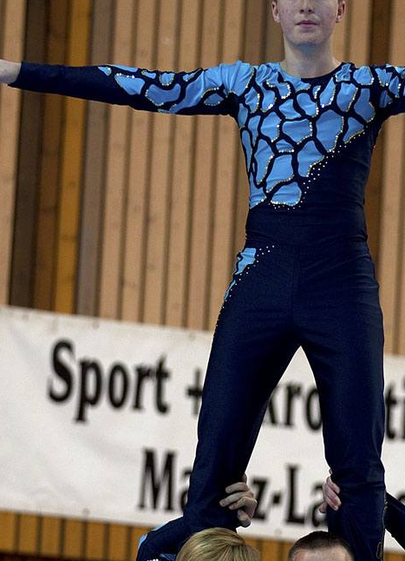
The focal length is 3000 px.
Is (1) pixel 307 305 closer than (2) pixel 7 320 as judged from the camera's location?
Yes

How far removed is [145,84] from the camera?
813 centimetres

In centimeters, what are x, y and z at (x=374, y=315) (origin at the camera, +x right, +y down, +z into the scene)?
(45, 9, 788)

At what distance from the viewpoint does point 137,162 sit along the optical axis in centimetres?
1724

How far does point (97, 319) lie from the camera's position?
16754 mm

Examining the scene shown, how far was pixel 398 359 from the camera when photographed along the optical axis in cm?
1745

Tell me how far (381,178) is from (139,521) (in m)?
2.78

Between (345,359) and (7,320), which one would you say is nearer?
(345,359)

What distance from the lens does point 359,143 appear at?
802cm

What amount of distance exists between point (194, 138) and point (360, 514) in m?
9.68

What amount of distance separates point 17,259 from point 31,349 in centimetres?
60

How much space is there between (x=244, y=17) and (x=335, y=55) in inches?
25.4

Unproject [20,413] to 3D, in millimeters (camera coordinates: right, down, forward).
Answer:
(-989, 723, 16298)

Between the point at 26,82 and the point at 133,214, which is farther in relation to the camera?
the point at 133,214

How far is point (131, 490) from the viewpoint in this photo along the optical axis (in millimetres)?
16554

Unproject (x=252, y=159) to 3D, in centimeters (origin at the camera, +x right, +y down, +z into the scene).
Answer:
(14, -33, 811)

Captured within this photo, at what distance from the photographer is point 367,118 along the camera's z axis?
8012 mm

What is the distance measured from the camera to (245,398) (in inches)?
307

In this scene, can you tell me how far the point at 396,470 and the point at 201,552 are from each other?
31.8 feet

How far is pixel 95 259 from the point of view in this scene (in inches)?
672

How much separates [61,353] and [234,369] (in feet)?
28.8
